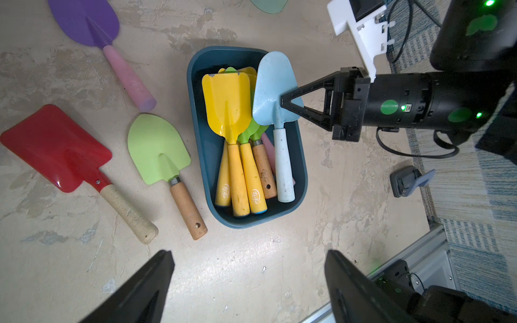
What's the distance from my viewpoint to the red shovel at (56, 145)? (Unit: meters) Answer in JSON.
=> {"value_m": 0.220}
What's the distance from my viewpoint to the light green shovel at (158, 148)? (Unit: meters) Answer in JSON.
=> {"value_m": 0.272}
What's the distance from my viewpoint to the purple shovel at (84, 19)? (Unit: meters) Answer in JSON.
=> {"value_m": 0.250}
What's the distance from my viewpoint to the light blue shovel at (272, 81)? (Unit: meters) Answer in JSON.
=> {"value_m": 0.252}
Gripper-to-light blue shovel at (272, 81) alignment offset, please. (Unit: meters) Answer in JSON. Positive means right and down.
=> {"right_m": 0.032, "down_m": -0.063}
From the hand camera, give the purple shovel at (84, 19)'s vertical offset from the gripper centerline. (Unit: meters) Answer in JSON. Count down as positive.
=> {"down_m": -0.135}
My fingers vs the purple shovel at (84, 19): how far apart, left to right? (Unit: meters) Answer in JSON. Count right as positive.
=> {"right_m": -0.230}
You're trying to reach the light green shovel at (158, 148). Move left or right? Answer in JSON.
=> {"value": "left"}
